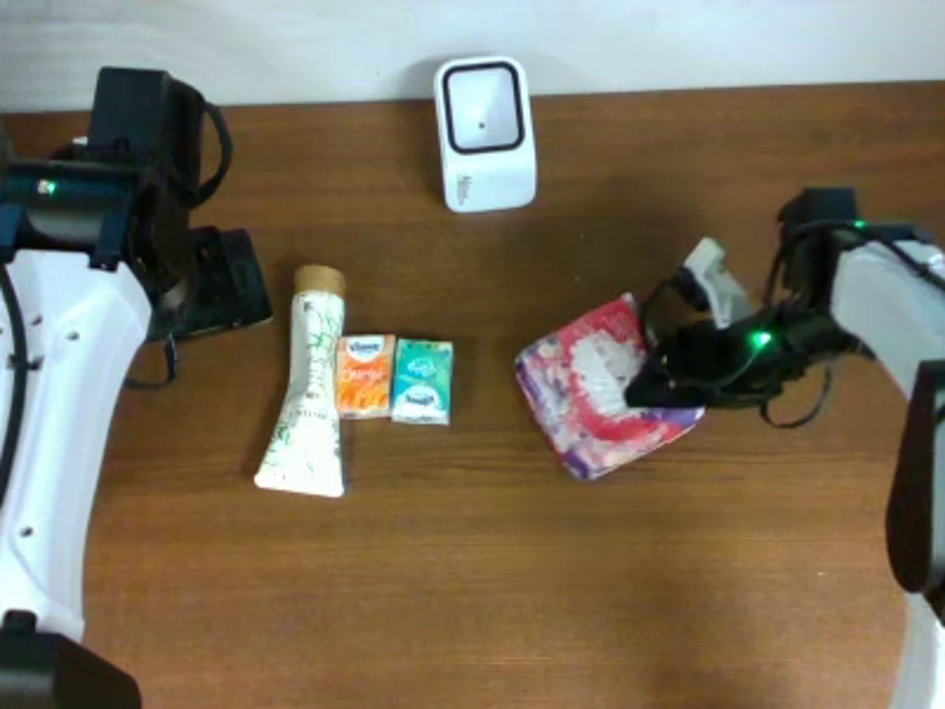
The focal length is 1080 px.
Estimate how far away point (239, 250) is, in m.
0.733
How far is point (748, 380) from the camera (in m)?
0.858
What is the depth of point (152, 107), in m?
0.578
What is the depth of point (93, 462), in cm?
49.6
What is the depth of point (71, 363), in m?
0.479
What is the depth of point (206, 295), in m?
0.699
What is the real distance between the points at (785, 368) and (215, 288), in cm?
43.6
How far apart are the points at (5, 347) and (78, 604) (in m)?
0.119
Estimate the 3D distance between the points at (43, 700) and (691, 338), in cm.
58.0
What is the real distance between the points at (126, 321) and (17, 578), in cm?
13.6
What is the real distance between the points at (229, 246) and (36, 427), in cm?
29.4
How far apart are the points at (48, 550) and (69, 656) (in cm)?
4.7
